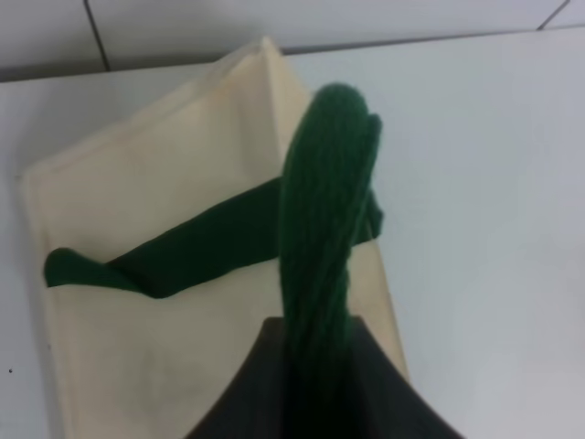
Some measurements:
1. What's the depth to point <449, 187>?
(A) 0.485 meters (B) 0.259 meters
(A)
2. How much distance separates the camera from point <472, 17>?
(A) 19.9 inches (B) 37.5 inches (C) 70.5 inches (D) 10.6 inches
(A)
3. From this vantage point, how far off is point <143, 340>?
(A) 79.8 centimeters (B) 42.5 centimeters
(B)
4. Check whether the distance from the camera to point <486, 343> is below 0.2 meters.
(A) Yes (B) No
(B)
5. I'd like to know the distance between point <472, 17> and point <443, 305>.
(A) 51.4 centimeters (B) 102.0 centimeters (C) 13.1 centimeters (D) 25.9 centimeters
(D)
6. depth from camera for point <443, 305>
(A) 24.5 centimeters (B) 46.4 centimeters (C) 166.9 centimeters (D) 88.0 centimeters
(B)
